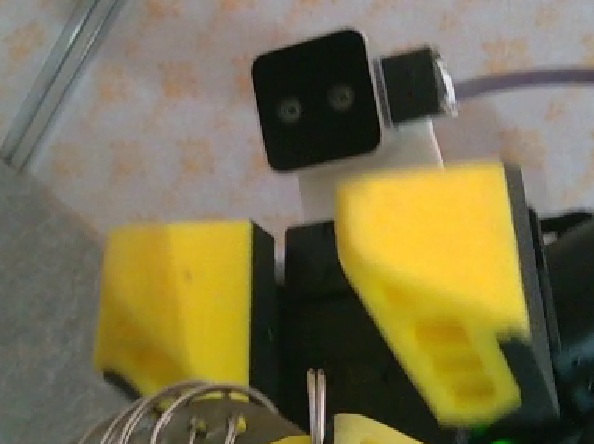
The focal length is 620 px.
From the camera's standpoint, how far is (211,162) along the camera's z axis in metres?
0.755

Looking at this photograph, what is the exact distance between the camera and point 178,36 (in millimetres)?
736

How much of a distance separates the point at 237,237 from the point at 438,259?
8.0 cm

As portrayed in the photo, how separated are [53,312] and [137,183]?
21.6 cm

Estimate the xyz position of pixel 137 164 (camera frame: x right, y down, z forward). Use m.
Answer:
(-0.202, -0.073, 0.787)

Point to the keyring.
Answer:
[317,399]

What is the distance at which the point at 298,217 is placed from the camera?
0.731 m

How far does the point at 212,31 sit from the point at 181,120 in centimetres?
11.3

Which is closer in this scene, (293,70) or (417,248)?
(417,248)

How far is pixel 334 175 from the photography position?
0.203m

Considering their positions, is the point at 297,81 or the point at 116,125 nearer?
the point at 297,81

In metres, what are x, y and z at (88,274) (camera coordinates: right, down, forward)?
(-0.242, 0.062, 0.718)

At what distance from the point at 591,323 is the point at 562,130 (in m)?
0.458

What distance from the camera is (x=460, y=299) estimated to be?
106 millimetres

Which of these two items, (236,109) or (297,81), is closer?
(297,81)

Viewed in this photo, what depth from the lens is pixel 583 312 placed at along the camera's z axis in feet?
0.720

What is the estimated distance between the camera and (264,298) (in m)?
0.184

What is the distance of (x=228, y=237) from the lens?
170 millimetres
